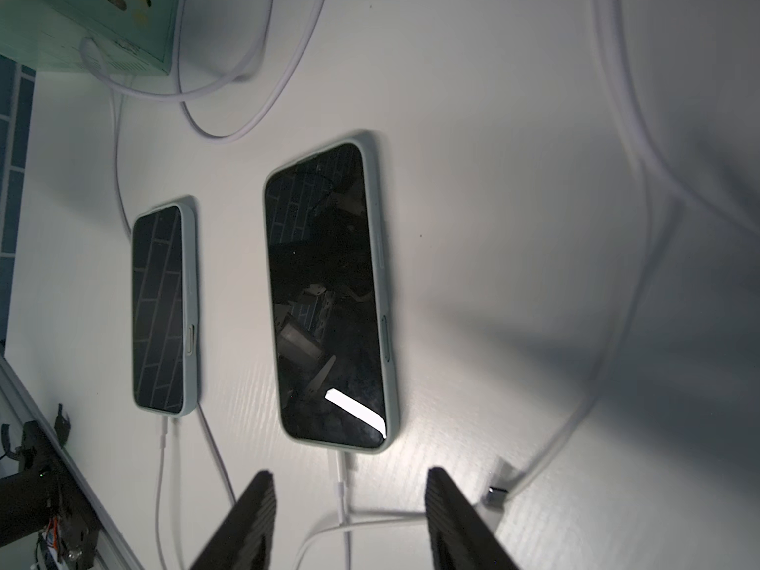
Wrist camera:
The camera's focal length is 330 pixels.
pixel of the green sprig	Green sprig not found.
